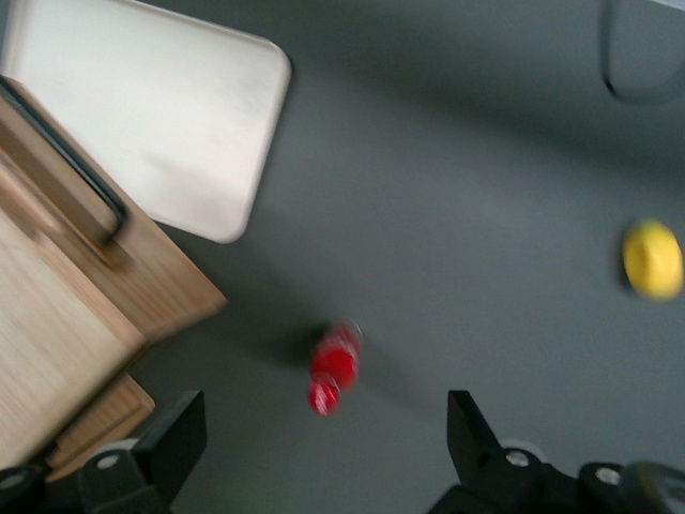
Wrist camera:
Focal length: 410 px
- Length of the straight line joining the spot at <657, 69> and the cream tray at <150, 118> (cm)?
- 65.1cm.
- Could you work out the distance between the spot at <432, 153> and the red bottle at <334, 364> (cm)?
- 29.3cm.
- Depth check: is the cream tray at <150, 118> in front of the red bottle at <334, 364> from the camera's point of view? True or false?
- False.
- distance from camera to the spot at <432, 153> (cm)?
- 53.4cm.
- is the spot at <477, 147> closer than 90cm to the camera
True or false?
- True.
- Tell me the distance from the viewpoint to the spot at <109, 168>. (in cm)
- 57.2cm.
